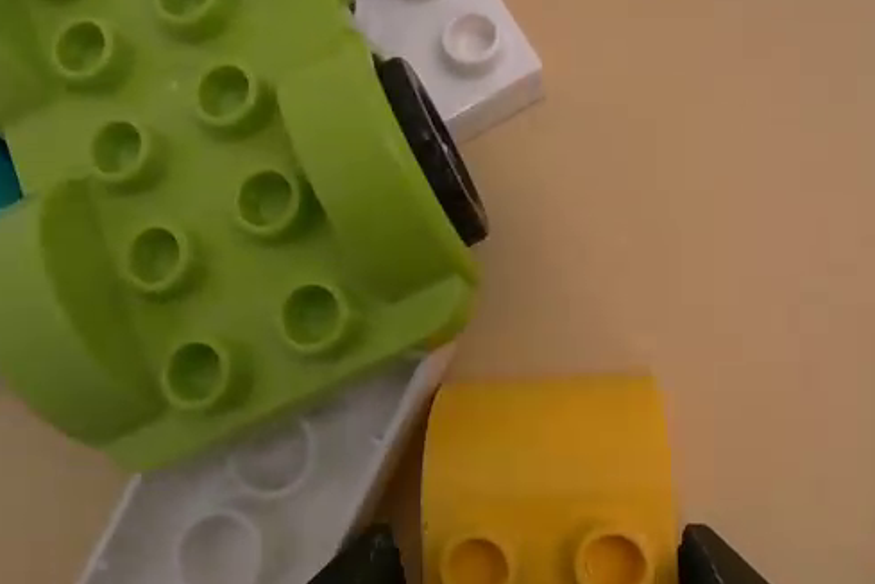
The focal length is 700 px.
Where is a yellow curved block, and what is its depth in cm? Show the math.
Pixel: (552, 468)
Endpoints: (423, 564), (677, 552)
Span in the image = sqrt((677 - 423)^2 + (564 - 552)^2) = 254 px
True span ≈ 3.1 cm
Distance = focal length * true span / span in the image = 700 * 3.1 / 254 = 8.5 cm
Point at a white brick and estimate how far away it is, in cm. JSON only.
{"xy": [451, 33], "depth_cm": 10.9}
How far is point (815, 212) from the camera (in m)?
0.110
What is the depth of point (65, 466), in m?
0.116
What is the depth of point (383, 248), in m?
0.083
